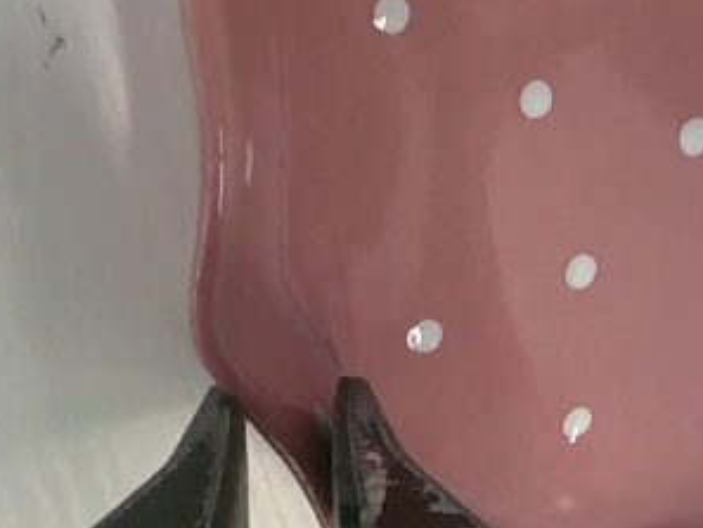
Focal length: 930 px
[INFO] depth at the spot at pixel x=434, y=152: 146 millimeters
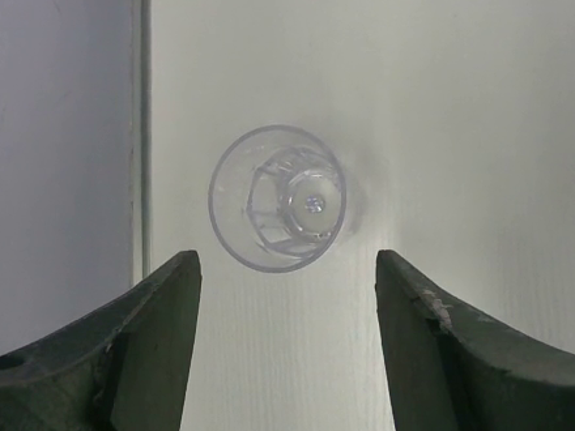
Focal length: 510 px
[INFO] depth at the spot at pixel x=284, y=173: 366 millimeters
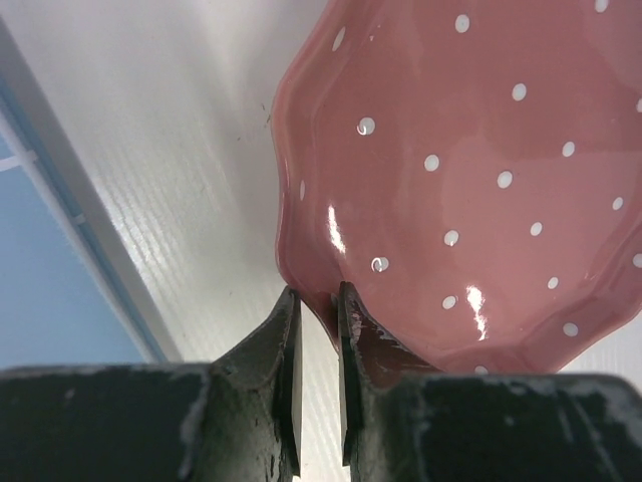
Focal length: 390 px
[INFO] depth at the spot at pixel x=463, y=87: 136 millimeters
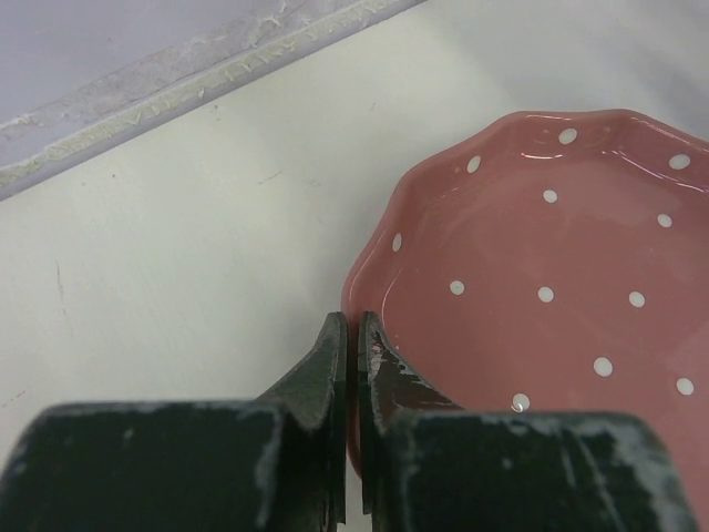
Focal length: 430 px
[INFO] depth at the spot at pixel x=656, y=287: 162 millimeters
